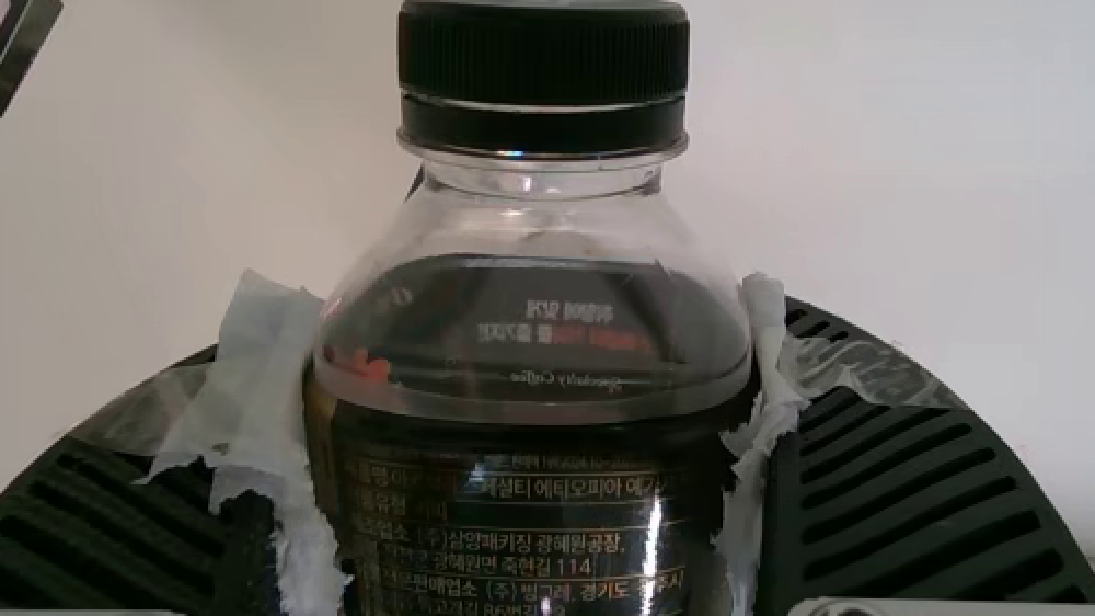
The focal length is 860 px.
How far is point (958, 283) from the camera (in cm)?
79.2
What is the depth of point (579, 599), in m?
0.096
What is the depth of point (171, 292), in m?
0.445
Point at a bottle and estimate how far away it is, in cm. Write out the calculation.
Position in the image: (517, 551)
Endpoints: (305, 414), (745, 414)
Size in pixels = 745 - 305 = 440 px
Real size ≈ 5.2 cm
Depth = focal length · real size / size in pixels = 860 · 5.2 / 440 = 10.2 cm
